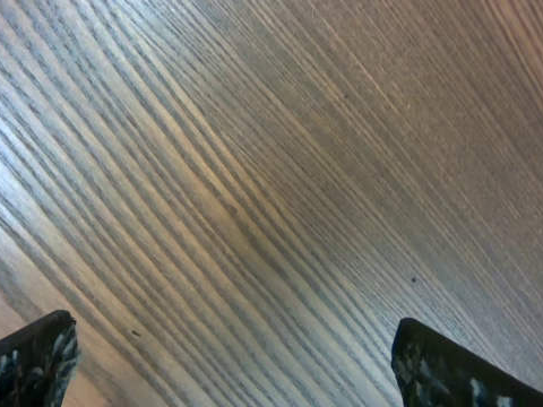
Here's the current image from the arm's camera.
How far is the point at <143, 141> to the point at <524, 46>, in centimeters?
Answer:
Around 17.2 cm.
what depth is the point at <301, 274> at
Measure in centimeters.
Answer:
The point at <301, 274> sits about 17.5 cm away.
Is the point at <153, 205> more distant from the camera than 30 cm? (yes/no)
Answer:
no
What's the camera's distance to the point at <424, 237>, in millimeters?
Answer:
It's roughly 183 mm from the lens.
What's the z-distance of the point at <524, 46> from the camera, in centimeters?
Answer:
17.2 cm, roughly.
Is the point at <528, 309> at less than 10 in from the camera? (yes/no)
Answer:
yes
